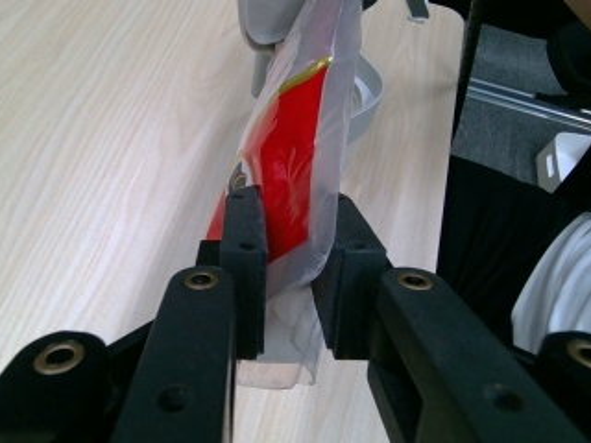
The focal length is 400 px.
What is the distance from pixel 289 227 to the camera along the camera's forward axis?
0.327 ft

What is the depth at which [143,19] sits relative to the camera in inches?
16.94

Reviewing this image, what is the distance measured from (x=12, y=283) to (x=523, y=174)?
1.238m

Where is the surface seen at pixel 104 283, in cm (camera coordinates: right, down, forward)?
(-15.0, 4.9, 30.0)

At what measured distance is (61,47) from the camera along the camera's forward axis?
399 mm

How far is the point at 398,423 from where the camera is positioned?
7.0 centimetres

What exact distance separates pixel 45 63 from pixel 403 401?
1.516 ft

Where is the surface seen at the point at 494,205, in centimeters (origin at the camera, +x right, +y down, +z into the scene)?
(21.8, -1.7, 46.5)

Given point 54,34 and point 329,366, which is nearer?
point 329,366

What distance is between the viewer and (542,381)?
6.5cm

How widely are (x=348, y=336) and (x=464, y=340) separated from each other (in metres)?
0.030

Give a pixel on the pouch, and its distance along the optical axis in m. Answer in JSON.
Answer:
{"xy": [296, 157], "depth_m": 0.102}

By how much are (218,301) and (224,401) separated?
0.83 inches

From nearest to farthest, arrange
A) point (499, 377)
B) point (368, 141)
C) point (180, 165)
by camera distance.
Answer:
point (499, 377), point (180, 165), point (368, 141)

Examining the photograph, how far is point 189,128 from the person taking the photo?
37.5cm

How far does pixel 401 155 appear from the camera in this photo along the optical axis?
1.287 feet

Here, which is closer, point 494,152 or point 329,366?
point 329,366

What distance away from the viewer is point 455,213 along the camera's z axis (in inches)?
17.97
